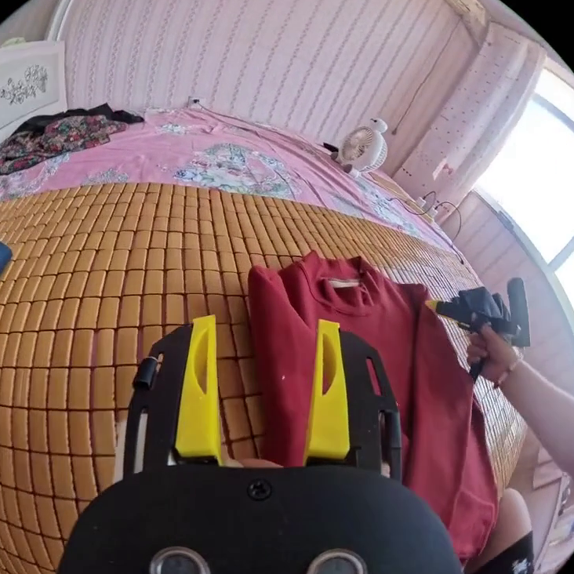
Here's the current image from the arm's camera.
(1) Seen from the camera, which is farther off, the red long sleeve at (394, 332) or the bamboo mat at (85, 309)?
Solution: Probably the red long sleeve.
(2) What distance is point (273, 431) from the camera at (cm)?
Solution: The depth is 17.4 centimetres.
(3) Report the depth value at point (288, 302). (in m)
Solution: The camera is 0.242 metres from point (288, 302).
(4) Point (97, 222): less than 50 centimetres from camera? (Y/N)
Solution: Y.
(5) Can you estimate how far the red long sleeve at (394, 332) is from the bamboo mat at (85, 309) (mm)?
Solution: ~458 millimetres
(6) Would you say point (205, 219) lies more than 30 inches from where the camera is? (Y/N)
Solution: N.
